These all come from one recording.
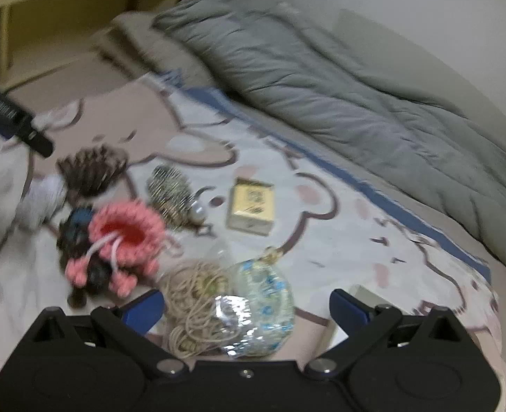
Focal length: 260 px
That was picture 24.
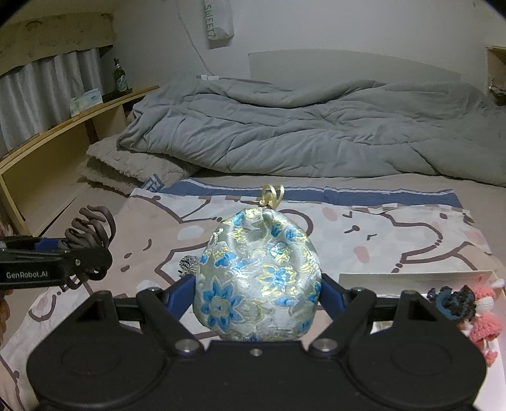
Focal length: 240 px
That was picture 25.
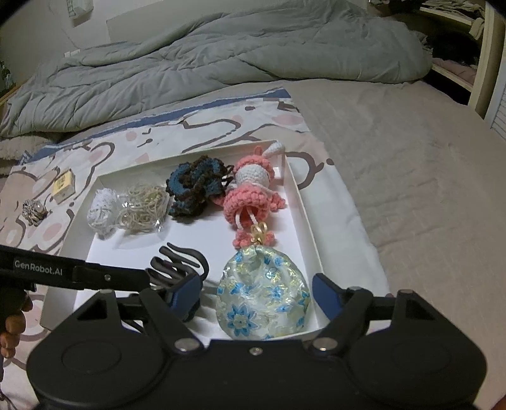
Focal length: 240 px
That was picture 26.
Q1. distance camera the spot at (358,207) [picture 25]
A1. Roughly 0.524 m.

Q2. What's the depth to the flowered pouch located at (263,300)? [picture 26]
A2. 0.196 m or so.

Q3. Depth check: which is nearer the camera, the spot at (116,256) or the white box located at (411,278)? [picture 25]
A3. The white box located at (411,278) is the nearer one.

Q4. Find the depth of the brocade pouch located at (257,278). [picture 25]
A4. About 0.115 m.

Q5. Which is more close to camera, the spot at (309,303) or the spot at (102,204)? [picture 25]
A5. Should be the spot at (309,303).

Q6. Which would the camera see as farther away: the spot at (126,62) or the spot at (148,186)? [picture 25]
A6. It's the spot at (126,62).

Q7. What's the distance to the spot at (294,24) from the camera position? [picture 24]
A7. Around 0.739 m.

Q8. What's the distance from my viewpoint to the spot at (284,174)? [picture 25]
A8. 0.723 m from the camera.

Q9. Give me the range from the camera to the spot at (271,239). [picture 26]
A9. Estimated at 0.260 m.

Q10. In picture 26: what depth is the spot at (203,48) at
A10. It's about 0.620 m away.

